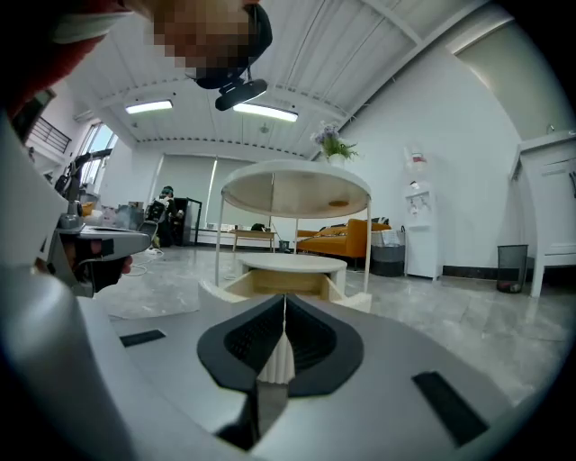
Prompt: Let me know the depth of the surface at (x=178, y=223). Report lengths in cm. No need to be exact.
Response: The camera is 247 cm from the surface at (x=178, y=223).

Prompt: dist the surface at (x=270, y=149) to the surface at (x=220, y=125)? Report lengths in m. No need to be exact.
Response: Estimated: 1.53 m.

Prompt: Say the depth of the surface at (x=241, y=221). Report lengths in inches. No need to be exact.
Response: That's 141 in.

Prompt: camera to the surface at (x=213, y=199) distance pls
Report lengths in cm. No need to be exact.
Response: Approximately 340 cm.

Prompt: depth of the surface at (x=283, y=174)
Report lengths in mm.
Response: It's 332 mm away.

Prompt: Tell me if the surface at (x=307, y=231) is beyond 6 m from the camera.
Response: no

